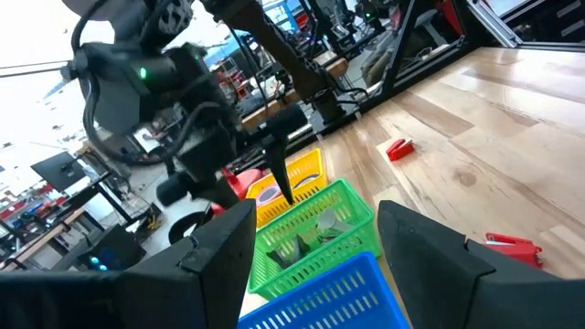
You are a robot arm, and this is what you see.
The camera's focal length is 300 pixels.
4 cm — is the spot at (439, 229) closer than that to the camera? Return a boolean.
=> False
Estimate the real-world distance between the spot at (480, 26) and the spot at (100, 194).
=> My estimate is 412 cm.
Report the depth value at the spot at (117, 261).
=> I'd estimate 324 cm.
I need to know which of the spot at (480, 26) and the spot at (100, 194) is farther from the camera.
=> The spot at (100, 194) is the farther one.
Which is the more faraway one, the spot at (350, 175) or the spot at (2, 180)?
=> The more distant is the spot at (2, 180).
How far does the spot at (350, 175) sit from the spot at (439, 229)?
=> Roughly 44 cm in a straight line.
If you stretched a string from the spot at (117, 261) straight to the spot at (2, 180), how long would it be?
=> Close to 148 cm.
